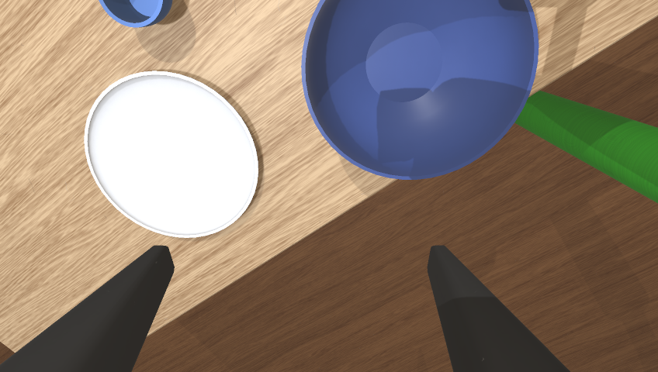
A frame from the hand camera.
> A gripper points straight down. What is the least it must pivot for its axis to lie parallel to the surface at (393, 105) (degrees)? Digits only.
60
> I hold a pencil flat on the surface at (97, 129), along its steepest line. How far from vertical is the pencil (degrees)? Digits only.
65
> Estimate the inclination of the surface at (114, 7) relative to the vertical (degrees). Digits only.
5
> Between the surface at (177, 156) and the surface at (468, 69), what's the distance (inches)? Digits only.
11.2
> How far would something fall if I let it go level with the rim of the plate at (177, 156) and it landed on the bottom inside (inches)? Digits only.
0.4
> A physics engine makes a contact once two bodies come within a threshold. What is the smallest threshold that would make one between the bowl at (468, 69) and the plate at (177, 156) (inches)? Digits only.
3.2
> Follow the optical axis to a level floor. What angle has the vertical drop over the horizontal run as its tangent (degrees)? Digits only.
67
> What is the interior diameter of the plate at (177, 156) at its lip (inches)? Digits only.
6.5
